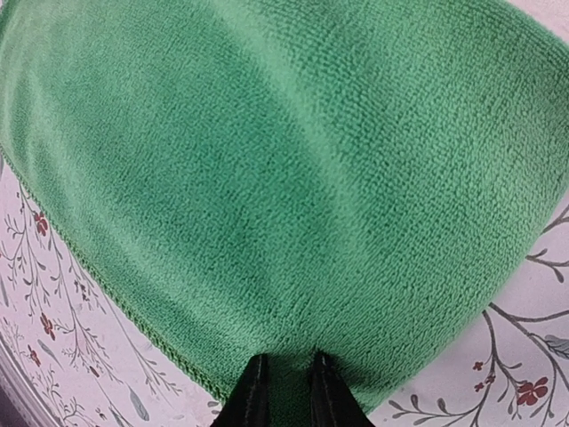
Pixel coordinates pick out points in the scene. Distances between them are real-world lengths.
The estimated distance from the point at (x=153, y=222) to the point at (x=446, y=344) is 0.10 metres.
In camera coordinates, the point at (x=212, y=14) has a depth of 0.08 metres.
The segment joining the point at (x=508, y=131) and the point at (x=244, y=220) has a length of 0.08 metres.
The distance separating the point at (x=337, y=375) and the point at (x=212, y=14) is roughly 0.11 metres.
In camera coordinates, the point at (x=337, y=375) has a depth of 0.08 metres.
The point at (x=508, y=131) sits 0.06 metres from the camera.
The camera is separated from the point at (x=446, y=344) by 0.08 metres.
